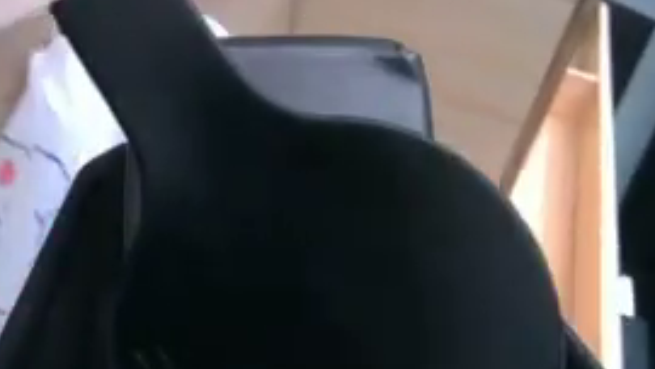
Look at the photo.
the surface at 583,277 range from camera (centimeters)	112.0
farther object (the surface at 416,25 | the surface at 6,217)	surface at 416,25
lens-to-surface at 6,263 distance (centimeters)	32.5
